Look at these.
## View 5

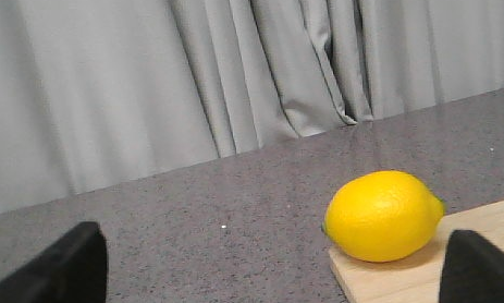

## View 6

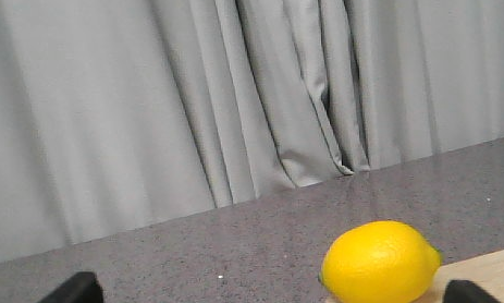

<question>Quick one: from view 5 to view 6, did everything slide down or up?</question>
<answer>Down</answer>
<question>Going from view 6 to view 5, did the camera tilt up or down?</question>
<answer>Down</answer>
